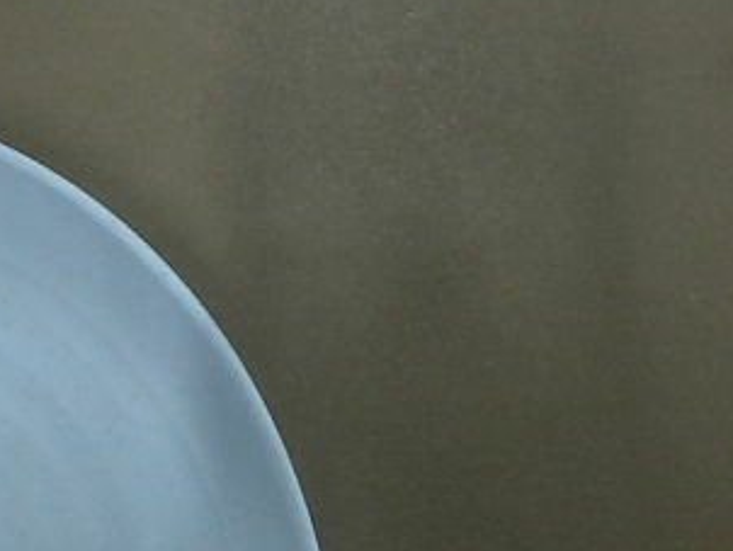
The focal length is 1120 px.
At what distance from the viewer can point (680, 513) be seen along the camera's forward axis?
212mm

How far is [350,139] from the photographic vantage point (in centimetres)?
23.4

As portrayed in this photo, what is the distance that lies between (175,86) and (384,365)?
7.5 centimetres

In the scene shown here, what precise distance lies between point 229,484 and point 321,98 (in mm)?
85

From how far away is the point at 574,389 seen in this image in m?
0.22

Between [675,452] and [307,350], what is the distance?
2.83 inches

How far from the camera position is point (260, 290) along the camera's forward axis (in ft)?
0.74

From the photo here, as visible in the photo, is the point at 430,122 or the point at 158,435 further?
the point at 430,122

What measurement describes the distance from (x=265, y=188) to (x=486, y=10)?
61 mm

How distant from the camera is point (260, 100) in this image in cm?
23.7

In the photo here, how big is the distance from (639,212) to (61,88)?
12.4 centimetres

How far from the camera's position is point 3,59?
9.49 inches

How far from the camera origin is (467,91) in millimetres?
236

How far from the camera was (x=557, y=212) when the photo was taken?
0.23m

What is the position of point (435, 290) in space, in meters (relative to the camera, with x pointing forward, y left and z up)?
(0.224, -0.014, -0.003)

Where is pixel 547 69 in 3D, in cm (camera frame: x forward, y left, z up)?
(23.7, -3.8, 4.3)

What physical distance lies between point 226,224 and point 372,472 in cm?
5.8

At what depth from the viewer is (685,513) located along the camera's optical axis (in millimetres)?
212

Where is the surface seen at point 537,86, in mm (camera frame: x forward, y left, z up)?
(236, -36, 40)

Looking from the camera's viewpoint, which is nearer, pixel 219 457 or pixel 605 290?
pixel 219 457
